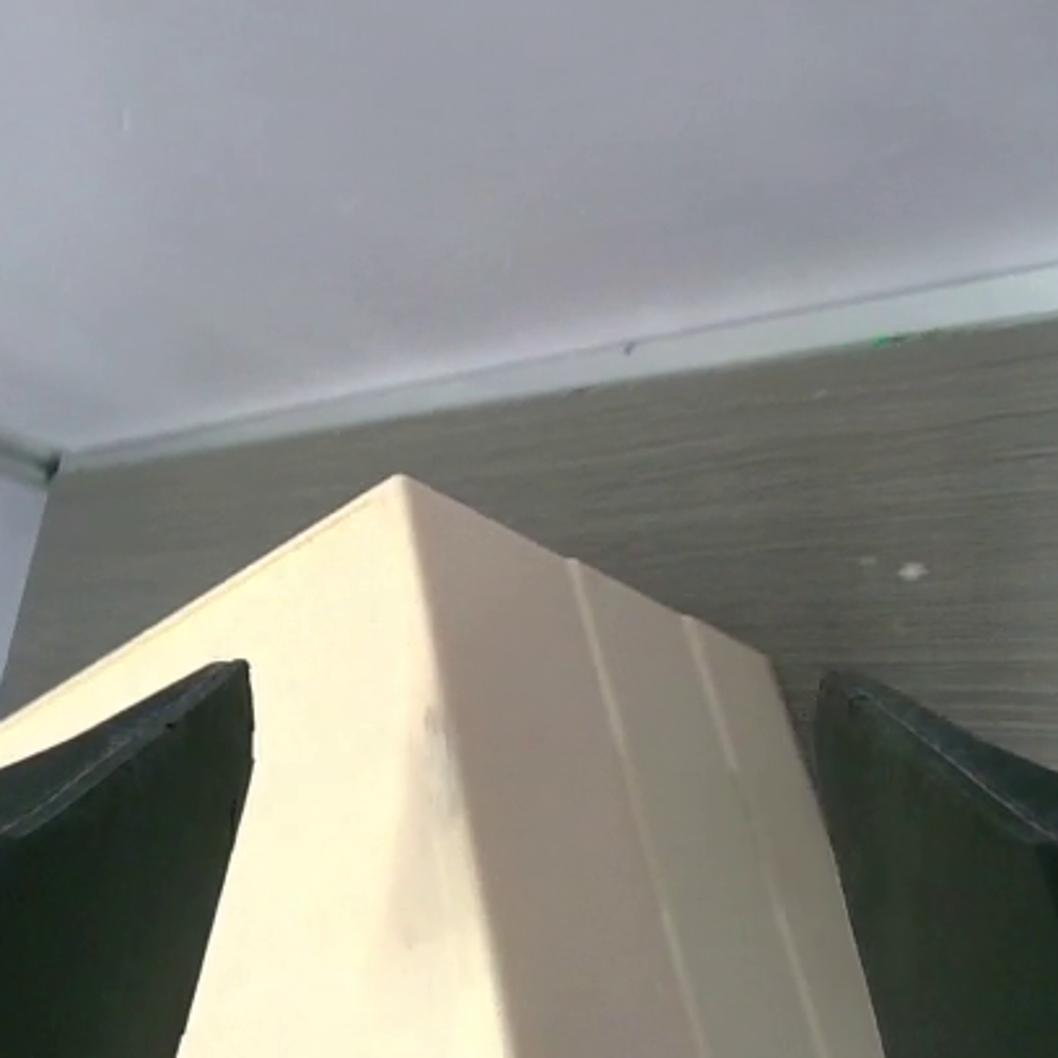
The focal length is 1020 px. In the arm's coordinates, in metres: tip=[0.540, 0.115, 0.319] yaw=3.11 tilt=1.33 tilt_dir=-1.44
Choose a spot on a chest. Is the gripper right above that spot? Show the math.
Chest: at (506, 841)
Where the gripper would land: (967, 878)
Offset right in the picture ≈ -0.053 m
Offset up in the picture ≈ -0.010 m (measured in the arm's xy plane; from this camera angle, the point appears above the landing spot)
Picture right, in the arm's axes = (cos(yaw), sin(yaw)) = (cos(3.11), sin(3.11)) = (-1.000, 0.032)
Picture up, in the arm's axes = (-sin(yaw), cos(yaw)) = (-0.032, -1.000)
Move = offset right × picture right + offset up × picture up = -0.053 × (-1.000, 0.032) + (-0.010) × (-0.032, -1.000) = (0.053, 0.008) m
New position = tip + move = (0.540, 0.115) + (0.053, 0.008) = (0.593, 0.123) m
Length of the move = √(0.053² + 0.008²) = 0.054 m
Lined up (within 0.02 m)? 0.054 ≥ 0.02, so no
